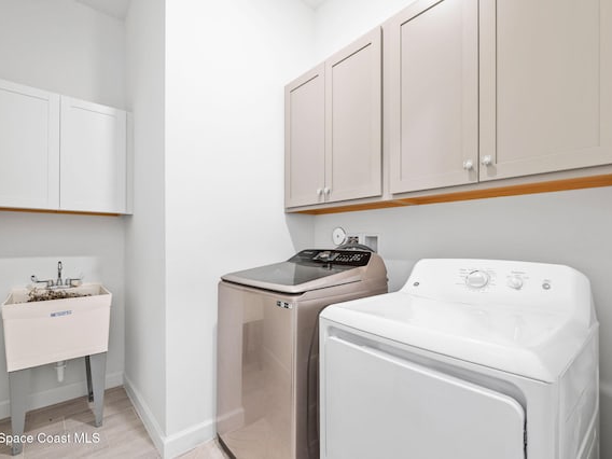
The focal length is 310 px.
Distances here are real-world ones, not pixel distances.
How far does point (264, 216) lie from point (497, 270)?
4.38 ft

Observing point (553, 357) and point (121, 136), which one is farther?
point (121, 136)

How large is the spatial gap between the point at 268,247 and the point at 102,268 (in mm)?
1378

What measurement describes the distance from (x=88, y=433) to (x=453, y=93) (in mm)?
2655

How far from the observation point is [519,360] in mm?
672

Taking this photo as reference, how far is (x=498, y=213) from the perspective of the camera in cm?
144

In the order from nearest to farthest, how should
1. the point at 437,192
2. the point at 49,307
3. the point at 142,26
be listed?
the point at 437,192 → the point at 49,307 → the point at 142,26

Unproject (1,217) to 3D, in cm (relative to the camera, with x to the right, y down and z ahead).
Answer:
(-202, -8, 199)

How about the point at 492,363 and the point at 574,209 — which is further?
the point at 574,209

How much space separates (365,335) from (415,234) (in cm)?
94

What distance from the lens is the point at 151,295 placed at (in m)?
1.83

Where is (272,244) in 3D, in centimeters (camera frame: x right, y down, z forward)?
(-23, 10, 208)

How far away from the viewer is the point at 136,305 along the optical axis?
213cm

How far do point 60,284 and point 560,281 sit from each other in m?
2.76

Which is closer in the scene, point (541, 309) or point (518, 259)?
point (541, 309)

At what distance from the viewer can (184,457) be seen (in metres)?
1.62

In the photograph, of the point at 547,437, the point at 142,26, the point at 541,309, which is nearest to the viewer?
the point at 547,437

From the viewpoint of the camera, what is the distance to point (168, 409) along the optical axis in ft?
5.30

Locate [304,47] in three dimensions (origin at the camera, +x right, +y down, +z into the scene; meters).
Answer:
(-0.02, -1.36, 2.31)

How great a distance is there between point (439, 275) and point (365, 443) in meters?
0.72

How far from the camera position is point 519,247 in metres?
1.37

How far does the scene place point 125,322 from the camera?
2.40 metres

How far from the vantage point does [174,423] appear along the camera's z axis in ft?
5.35
